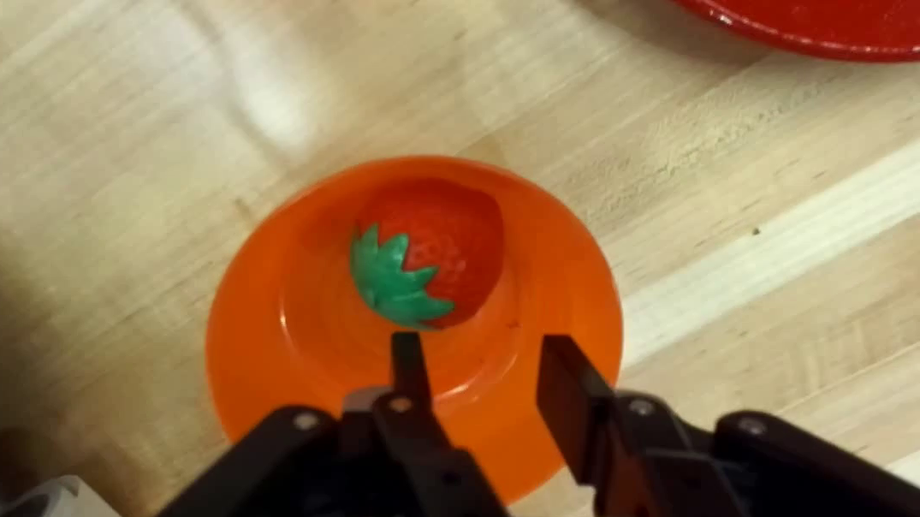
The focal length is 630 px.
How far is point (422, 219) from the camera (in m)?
0.186
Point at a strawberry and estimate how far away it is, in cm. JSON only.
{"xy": [427, 246], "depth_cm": 18.5}
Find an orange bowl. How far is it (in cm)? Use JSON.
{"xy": [298, 336], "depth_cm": 21.8}
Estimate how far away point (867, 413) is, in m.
0.250
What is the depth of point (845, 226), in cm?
21.9
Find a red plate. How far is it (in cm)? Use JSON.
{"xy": [864, 31], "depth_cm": 16.8}
